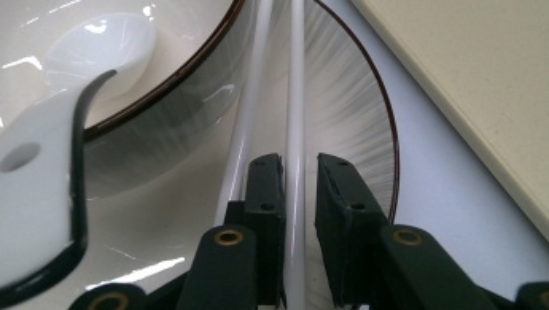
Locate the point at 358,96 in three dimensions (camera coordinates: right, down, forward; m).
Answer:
(0.030, -0.021, 0.125)

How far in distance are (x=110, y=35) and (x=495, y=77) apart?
0.161 metres

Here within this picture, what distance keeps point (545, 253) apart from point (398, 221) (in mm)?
51

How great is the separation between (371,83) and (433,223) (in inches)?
2.23

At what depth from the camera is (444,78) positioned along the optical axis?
0.502ft

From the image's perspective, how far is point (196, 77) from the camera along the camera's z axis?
7.2cm

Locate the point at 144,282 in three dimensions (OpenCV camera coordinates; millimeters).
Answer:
(-45, 44, 115)

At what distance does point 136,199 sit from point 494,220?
5.26 inches

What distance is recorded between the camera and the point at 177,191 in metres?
0.129

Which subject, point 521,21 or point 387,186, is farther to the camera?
point 521,21

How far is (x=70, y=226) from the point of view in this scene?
1.64 inches

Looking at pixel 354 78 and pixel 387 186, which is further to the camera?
pixel 354 78

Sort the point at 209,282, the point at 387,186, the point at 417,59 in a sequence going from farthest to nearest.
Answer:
the point at 417,59 → the point at 387,186 → the point at 209,282

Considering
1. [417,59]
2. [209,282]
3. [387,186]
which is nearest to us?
[209,282]

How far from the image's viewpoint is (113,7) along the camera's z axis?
134 millimetres

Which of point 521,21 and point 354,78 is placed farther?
point 521,21

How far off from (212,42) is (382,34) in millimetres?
111

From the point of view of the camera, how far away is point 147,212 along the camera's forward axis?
12.6cm

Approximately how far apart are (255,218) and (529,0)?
0.183 metres

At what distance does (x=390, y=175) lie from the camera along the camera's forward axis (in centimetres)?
10.6

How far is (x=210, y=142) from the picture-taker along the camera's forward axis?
138 mm

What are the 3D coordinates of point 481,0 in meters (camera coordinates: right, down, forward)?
(0.101, -0.075, 0.173)

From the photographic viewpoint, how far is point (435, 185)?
0.135 meters
